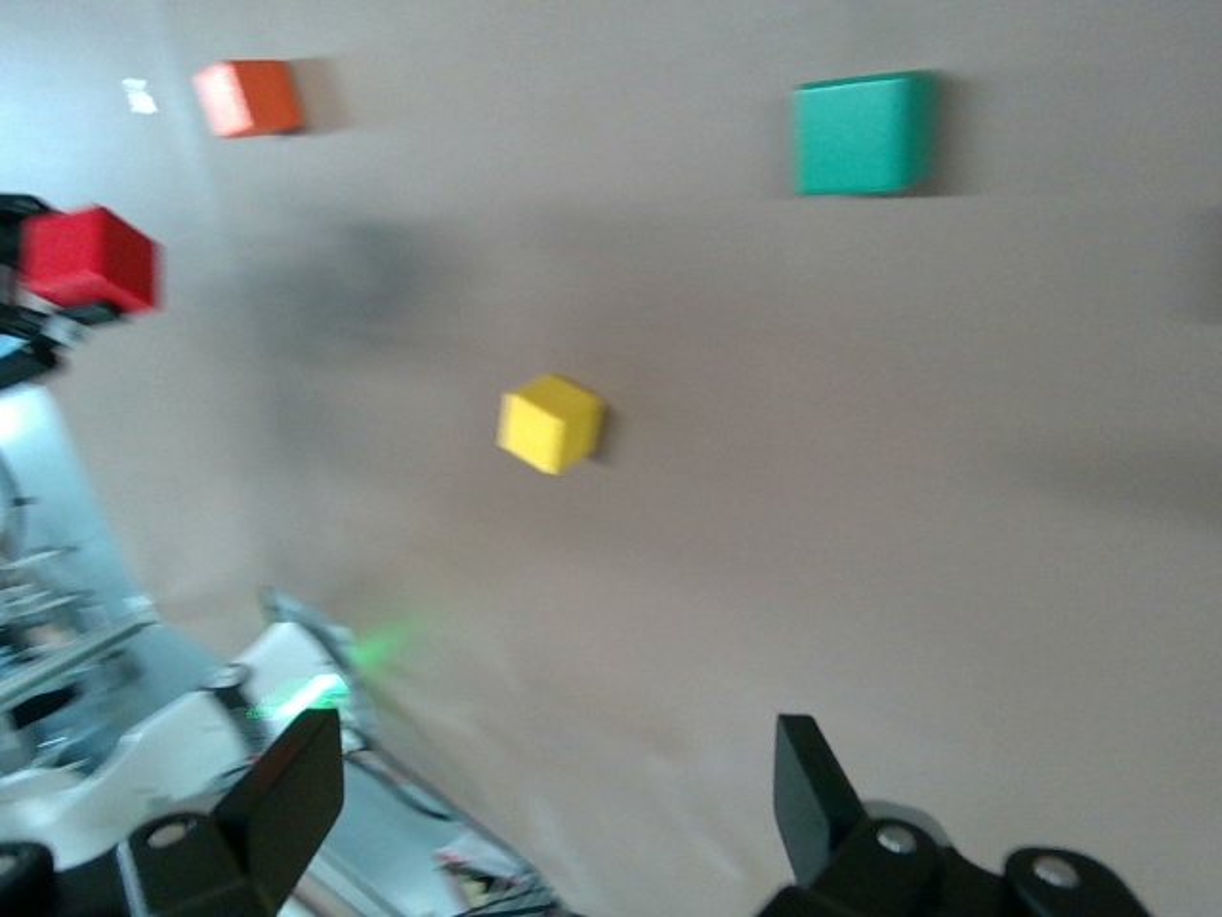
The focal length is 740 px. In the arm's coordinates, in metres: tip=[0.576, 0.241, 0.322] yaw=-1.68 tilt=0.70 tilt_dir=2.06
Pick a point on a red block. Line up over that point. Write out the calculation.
Red block: pixel (86, 258)
Spot straight below the gripper: (929, 339)
Offset right in the image ≈ -0.436 m
Offset up in the image ≈ 0.035 m
Image right, in the arm's axes = (cos(yaw), sin(yaw)) = (cos(-1.68), sin(-1.68)) = (-0.109, -0.994)
Image up, in the arm's axes = (-sin(yaw), cos(yaw)) = (0.994, -0.109)
Move = offset right × image right + offset up × image up = -0.436 × (-0.109, -0.994) + 0.035 × (0.994, -0.109) = (0.082, 0.430) m
Goal = tip + move = (0.576, 0.241) + (0.082, 0.430) = (0.658, 0.671) m
Distance to move = √(0.082² + 0.430²) = 0.438 m
Lined up to begin with (within 0.02 m)? 0.438 ≥ 0.02, so no
